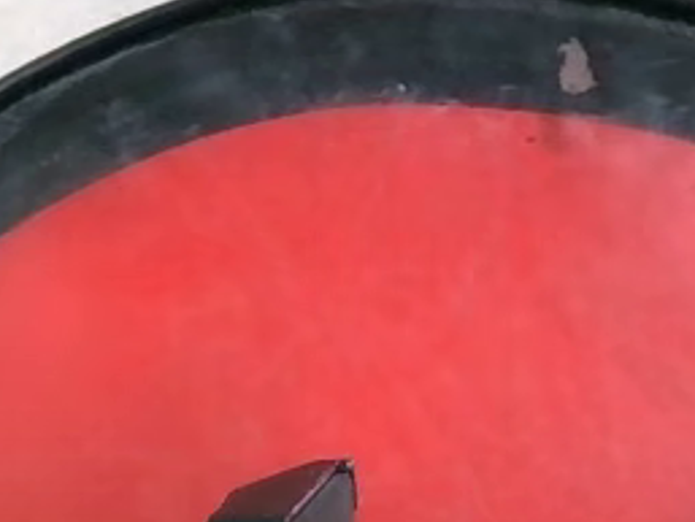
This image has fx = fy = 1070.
### How far off is the table tennis paddle at (528, 417) from whoever took this picture?
[A] 11.6 cm [B] 7.2 cm
A

### Tell me the distance between the surface at (507, 120) and the table tennis paddle at (528, 417).
[A] 4.3 cm [B] 2.0 cm
A

### Give an estimate of the distance between the surface at (9, 33) and the surface at (550, 128).
[A] 18.8 cm [B] 4.8 cm [C] 9.5 cm [D] 2.4 cm
C

### Check which of the surface at (9, 33) and the surface at (612, 477) is farther from the camera.
[A] the surface at (9, 33) [B] the surface at (612, 477)
A

### Camera distance of the surface at (379, 109)?
[A] 7.1 cm [B] 14.4 cm [C] 29.2 cm
B

### What distance separates the surface at (296, 90) from the camera?
[A] 14.8 cm [B] 31.5 cm [C] 45.9 cm [D] 21.6 cm
A

### Straight-line distance, the surface at (612, 477) to the surface at (379, 109)?
[A] 1.6 cm [B] 3.1 cm [C] 6.0 cm [D] 11.5 cm
C

